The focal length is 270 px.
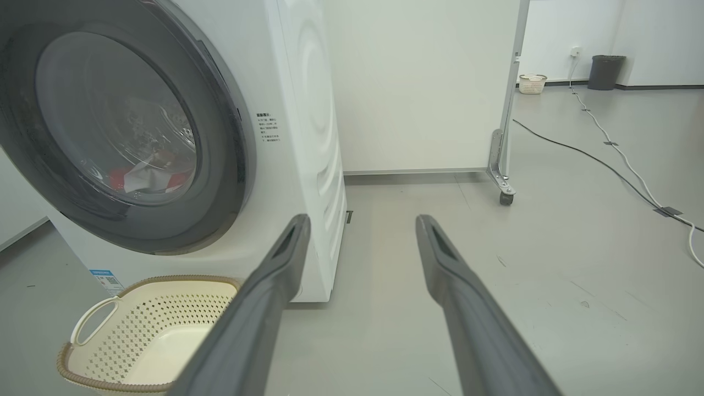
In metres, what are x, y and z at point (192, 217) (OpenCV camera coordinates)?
(-0.275, 0.000, 0.460)

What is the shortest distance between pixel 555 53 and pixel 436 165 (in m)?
2.390

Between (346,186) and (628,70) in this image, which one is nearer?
(346,186)

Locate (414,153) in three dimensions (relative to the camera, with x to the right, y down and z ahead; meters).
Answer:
(0.234, -0.242, 1.004)

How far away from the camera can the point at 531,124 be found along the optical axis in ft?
5.431

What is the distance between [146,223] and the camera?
0.481 meters

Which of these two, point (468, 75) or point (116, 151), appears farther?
point (468, 75)

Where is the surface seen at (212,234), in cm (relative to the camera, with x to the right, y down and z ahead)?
(-24.3, 2.9, 46.6)

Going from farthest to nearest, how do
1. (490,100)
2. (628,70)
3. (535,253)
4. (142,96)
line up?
1. (628,70)
2. (490,100)
3. (535,253)
4. (142,96)

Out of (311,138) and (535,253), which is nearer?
(311,138)

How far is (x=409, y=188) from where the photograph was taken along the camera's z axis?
3.606ft

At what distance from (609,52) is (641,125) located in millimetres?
1378

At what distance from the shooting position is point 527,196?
96.9cm

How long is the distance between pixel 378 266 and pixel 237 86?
540mm

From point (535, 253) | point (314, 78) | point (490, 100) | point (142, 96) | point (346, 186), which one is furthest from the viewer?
point (346, 186)

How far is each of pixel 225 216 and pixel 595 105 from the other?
8.373ft

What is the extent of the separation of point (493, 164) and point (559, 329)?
2.116ft

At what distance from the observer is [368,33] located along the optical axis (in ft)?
2.609

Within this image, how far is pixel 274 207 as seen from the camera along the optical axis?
1.570 ft

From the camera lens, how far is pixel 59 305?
712 millimetres

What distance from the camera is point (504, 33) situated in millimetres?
763

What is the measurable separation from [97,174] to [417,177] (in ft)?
3.400

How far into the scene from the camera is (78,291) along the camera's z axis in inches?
29.56
